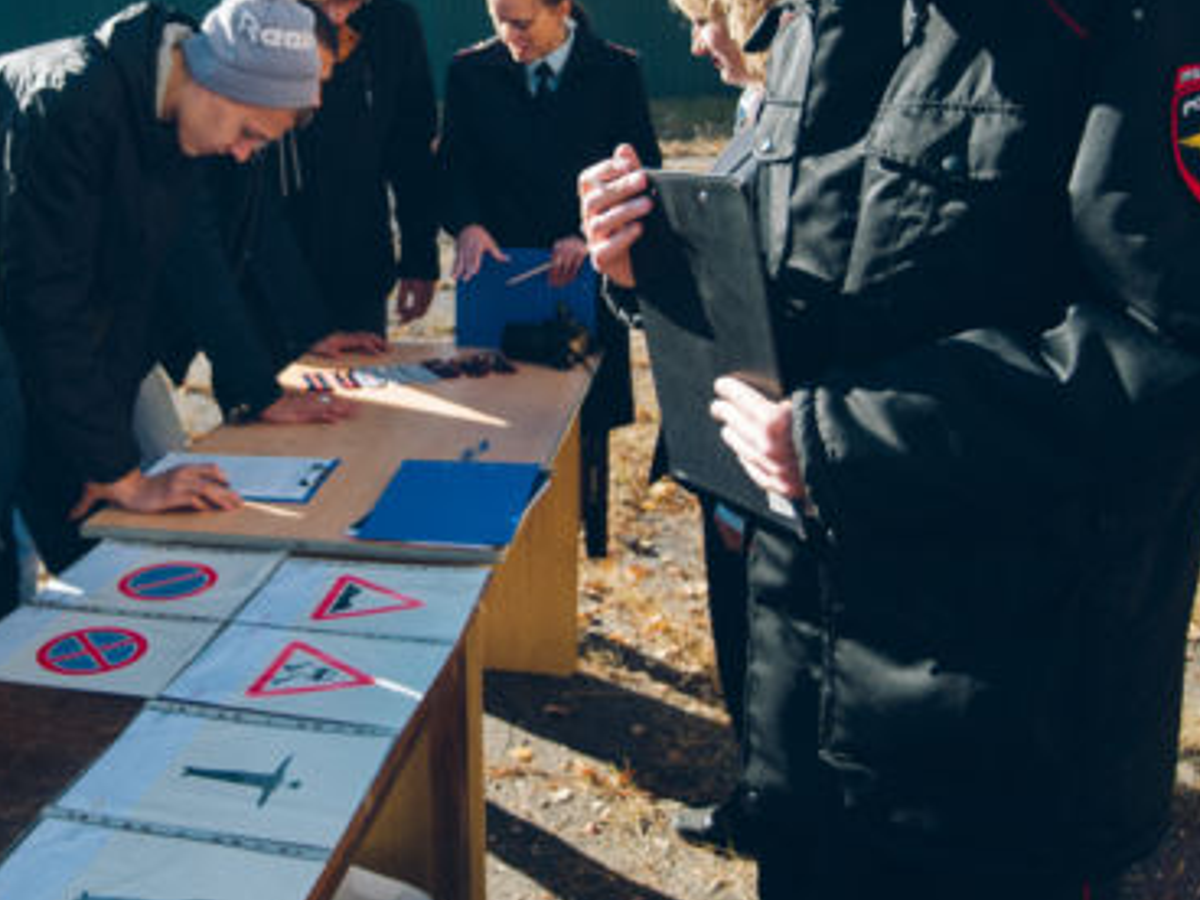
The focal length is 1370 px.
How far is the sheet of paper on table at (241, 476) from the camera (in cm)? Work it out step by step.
Endpoints: (144, 471), (327, 479)
Real size ≈ 36.8 cm
Size in pixels = sqrt((327 - 144)^2 + (479 - 471)^2) = 183 px
Distance = focal length * real size / size in pixels = 1370 * 36.8 / 183 = 275.5 cm
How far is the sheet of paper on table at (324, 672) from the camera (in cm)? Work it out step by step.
Endpoints: (165, 697), (448, 649)
Real size ≈ 40.5 cm
Size in pixels = sqrt((448 - 165)^2 + (697 - 649)^2) = 287 px
Distance = focal length * real size / size in pixels = 1370 * 40.5 / 287 = 193.3 cm
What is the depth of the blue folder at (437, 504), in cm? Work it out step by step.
Endpoints: (353, 533), (545, 473)
Real size ≈ 37.4 cm
Size in pixels = sqrt((545 - 353)^2 + (533 - 473)^2) = 201 px
Distance = focal length * real size / size in pixels = 1370 * 37.4 / 201 = 254.9 cm
